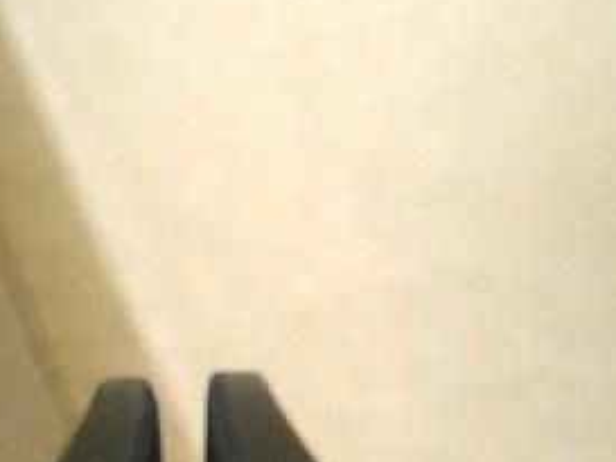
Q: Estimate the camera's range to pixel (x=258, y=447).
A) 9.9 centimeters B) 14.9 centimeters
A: A) 9.9 centimeters
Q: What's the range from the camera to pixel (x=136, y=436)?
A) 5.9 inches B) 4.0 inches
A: B) 4.0 inches
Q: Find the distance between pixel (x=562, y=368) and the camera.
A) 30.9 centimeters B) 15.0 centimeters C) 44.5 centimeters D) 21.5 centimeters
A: D) 21.5 centimeters
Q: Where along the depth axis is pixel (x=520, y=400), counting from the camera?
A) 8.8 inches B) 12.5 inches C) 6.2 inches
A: A) 8.8 inches
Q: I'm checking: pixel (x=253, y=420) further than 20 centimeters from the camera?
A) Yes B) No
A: B) No
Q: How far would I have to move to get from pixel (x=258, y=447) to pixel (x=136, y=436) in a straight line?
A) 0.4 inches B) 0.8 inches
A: A) 0.4 inches
